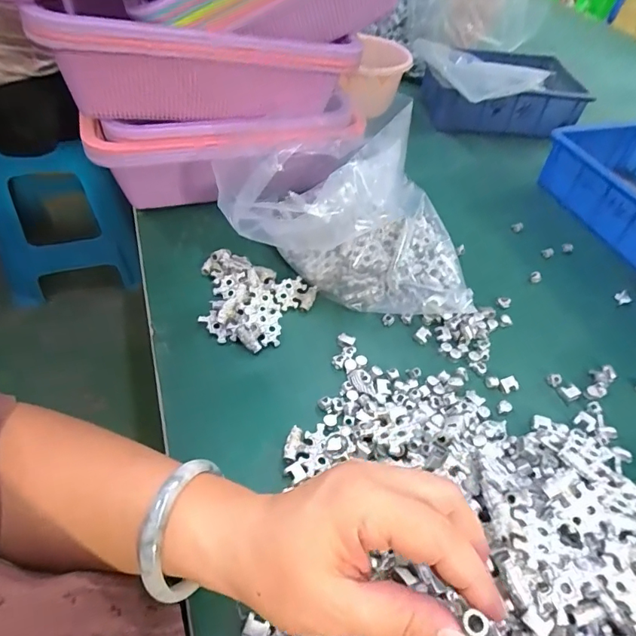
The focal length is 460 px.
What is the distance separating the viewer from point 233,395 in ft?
1.269

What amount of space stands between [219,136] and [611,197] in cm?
45.4

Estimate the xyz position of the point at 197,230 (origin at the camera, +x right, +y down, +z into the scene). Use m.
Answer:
(-0.132, -0.096, 0.499)

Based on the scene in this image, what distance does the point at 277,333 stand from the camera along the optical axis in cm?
41.2

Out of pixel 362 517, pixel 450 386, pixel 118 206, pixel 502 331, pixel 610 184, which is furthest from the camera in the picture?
pixel 118 206

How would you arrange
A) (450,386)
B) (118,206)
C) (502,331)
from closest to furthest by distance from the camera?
(450,386) < (502,331) < (118,206)

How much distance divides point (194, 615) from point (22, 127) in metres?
0.981

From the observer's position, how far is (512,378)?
0.398 m

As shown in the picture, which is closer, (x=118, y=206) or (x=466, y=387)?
(x=466, y=387)

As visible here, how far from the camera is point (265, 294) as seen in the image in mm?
434

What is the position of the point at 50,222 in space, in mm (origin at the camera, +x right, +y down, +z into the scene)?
(-865, -308, 1474)

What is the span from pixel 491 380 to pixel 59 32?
445mm

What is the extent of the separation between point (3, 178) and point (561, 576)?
1307 millimetres

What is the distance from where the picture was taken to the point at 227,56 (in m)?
0.405

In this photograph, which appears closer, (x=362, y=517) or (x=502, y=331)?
(x=362, y=517)

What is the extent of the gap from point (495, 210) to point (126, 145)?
1.464 feet

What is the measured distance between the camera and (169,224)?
1.677 feet

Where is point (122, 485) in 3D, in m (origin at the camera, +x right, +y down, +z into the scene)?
(-0.102, 0.088, 0.239)

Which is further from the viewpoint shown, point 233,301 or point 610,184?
point 610,184

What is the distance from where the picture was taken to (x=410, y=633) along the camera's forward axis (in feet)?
0.591

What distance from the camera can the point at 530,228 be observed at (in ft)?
1.856

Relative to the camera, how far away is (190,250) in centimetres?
48.8

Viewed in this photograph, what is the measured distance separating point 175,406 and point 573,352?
0.367 meters
